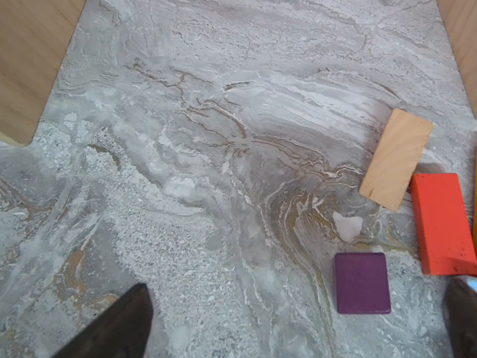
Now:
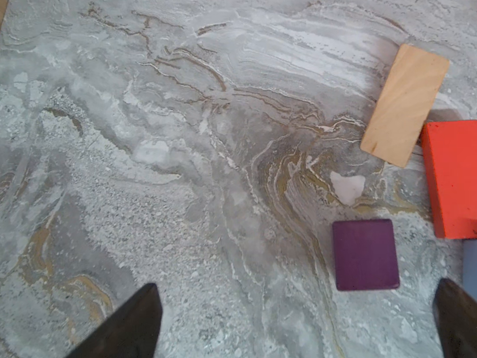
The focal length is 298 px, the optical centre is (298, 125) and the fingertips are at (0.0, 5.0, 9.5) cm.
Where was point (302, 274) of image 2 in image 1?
[306, 302]
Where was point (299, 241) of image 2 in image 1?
[304, 273]
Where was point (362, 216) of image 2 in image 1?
[360, 251]
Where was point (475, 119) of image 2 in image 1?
[455, 173]
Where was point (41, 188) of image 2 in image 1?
[79, 214]
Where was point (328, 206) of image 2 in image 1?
[330, 242]
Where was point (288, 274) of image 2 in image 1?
[294, 302]
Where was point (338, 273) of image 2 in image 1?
[339, 300]
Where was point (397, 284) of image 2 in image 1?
[390, 311]
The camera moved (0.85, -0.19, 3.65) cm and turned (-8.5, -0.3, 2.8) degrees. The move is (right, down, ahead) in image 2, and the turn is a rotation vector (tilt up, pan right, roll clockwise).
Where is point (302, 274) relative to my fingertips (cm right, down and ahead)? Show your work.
In image 1: (306, 302)
Lens distortion: small
Corrected for the turn = (306, 302) rotated by (8.5, 0.3, -2.8) degrees = (314, 246)
Parallax in y = 246 − 274 = -28 px
Pixels from centre = 246 − 125 = 121 px
Depth = (focal length × move down − pixels from centre × move ahead) / parallax = (298 × (-0.19) − 121 × 3.65) / (-28) = (-56.62 − 441.65) / (-28) = -498.27 / (-28) = 17.8 cm
Right of the camera ≈ 0.2 cm
Down from the camera ≈ 8.4 cm
Offset = (right, down, depth) − fingertips = (0.2, 8.4, 17.8) − (0.0, 5.0, 9.5) = (0.2, 3.4, 8.3) cm
Between the fingers? no
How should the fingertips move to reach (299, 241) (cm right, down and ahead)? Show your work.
In image 1: (304, 273)
Lens distortion: small, but non-square pixels can throw off triangulation
Depth ≈ 17.4 cm
Right of the camera ≈ 0.1 cm
Down from the camera ≈ 6.4 cm
Offset = (right, down, depth) − fingertips = (0.1, 6.4, 17.4) − (0.0, 5.0, 9.5) = (0.1, 1.4, 7.9) cm
Between the fingers? no
